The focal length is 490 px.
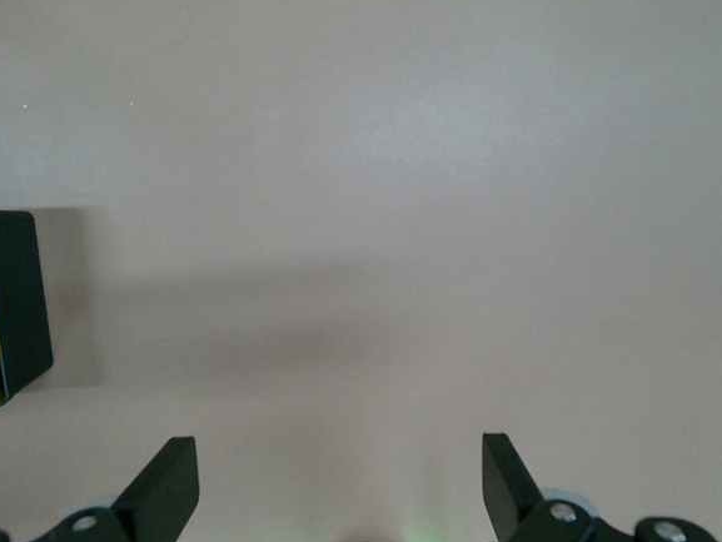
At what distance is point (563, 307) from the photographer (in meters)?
0.659

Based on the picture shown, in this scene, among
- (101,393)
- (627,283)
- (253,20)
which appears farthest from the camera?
(101,393)

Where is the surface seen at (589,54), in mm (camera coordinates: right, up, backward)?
(292, 276, -603)

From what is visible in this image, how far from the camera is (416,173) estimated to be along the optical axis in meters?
0.634

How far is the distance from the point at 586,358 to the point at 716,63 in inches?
16.47

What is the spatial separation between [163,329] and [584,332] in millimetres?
586

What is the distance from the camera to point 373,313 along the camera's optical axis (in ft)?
2.188

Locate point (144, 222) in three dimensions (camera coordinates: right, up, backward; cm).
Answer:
(-29.0, 6.6, -65.2)

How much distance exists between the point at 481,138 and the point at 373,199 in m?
0.161

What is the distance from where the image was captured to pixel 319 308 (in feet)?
2.190

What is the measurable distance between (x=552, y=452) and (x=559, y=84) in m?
0.511

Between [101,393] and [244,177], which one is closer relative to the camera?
[244,177]

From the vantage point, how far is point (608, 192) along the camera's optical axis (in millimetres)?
631

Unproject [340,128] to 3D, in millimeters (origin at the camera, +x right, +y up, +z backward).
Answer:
(-26, 185, -626)

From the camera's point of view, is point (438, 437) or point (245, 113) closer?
point (245, 113)

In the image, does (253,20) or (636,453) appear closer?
(253,20)

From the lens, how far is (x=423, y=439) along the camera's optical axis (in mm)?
698

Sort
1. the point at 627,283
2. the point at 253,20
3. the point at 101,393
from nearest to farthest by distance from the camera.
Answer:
the point at 253,20 → the point at 627,283 → the point at 101,393

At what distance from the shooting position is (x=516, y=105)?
24.24 inches

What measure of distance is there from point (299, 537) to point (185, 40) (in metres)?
0.714

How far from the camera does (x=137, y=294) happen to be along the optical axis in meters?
0.670

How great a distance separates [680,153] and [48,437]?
96.4 cm

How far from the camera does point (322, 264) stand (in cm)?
65.7
